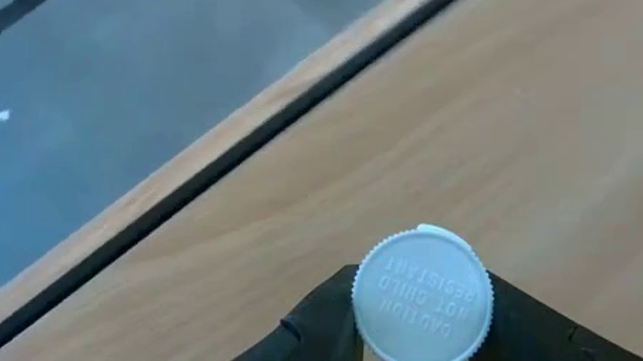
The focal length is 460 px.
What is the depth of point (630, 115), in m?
0.146
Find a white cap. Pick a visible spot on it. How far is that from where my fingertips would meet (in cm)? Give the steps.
Where the fingertips would meet: pixel (421, 289), depth ≈ 11.0 cm
White cap: pixel (422, 294), depth ≈ 8.2 cm
Ahead = object depth - fingertip depth = 8.2 - 11.0 = -2.8 cm
Right of the fingertips ≈ -0.2 cm
Down from the fingertips ≈ -0.4 cm
Total distance = √(ahead² + right² + down²) = √((-2.8)² + (-0.2)² + (-0.4)²) = 2.8 cm
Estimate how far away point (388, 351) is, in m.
0.081
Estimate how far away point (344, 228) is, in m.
0.149
